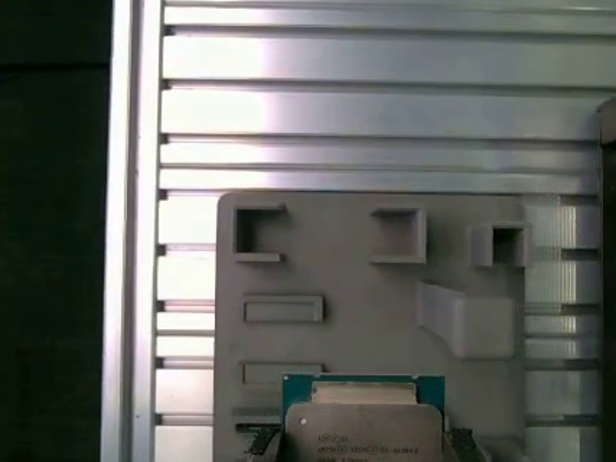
The estimated depth of the point at 365,64 from the camera is 41 cm.
The point at 489,83 sits 41 cm from the camera.
In this image, the depth of the point at 93,88 is roughly 125 cm.
